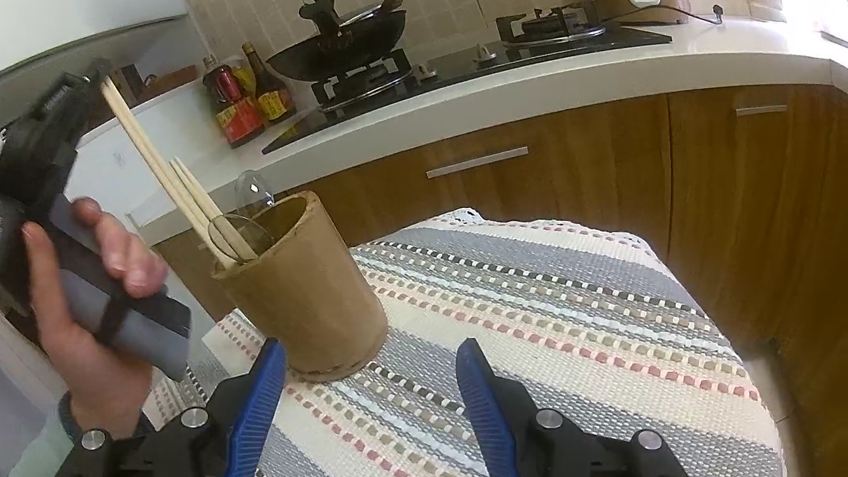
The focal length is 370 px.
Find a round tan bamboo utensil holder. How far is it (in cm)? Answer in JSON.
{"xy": [304, 292], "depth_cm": 23.7}
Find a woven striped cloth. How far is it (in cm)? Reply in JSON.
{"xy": [574, 311], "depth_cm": 23.4}
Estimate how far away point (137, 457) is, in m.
0.064
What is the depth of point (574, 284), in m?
0.250
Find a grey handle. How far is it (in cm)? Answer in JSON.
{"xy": [517, 151], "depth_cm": 44.3}
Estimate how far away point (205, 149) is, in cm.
92.7
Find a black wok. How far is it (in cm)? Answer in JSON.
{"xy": [321, 58], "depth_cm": 60.5}
